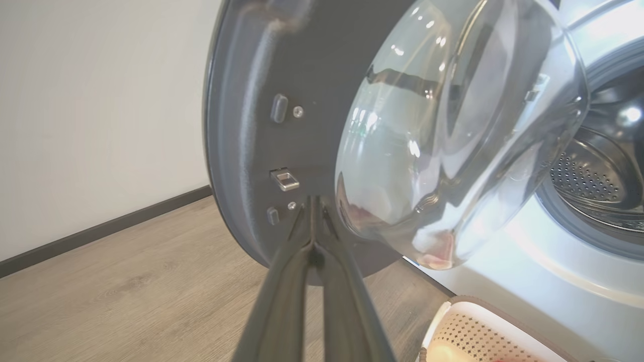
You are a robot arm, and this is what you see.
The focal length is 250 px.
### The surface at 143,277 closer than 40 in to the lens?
yes

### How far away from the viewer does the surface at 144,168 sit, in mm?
849 mm

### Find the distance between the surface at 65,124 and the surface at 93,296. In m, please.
0.471 m

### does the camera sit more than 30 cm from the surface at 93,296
yes

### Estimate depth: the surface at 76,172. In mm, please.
732 mm

